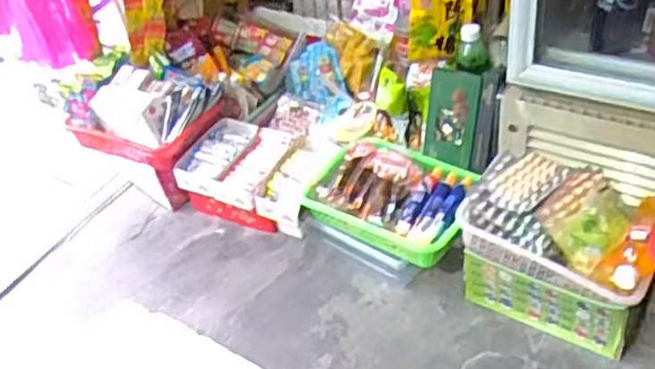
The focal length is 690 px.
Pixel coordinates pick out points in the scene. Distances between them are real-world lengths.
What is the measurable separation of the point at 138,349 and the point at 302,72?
0.890m

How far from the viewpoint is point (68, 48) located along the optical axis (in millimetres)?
1233

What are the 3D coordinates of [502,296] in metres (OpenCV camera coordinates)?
(0.263, 0.167, 1.042)

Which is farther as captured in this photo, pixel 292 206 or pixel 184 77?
pixel 184 77

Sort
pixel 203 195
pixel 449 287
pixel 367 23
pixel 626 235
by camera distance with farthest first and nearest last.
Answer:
pixel 367 23
pixel 203 195
pixel 449 287
pixel 626 235

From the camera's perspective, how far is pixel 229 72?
1324 mm

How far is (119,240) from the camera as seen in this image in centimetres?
140.7

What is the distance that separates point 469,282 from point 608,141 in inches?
11.42

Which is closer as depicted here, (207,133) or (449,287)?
(449,287)

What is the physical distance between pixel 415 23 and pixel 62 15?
0.609 m

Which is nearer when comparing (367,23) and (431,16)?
(431,16)

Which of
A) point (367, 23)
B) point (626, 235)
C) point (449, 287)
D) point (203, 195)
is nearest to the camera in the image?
point (626, 235)

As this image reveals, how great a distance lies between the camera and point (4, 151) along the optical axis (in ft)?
5.908

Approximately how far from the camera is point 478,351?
1.025 metres

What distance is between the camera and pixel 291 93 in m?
1.387

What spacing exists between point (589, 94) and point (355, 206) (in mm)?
386

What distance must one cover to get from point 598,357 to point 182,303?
0.646m

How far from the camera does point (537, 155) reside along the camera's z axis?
1.059 m

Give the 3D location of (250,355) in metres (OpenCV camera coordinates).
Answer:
(-0.119, 0.265, 1.078)

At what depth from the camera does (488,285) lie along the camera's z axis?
1.043 m

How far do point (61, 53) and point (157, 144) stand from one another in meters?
0.234

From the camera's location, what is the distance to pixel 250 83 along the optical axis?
138.0cm

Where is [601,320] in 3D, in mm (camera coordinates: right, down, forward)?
(377, 186, 953)
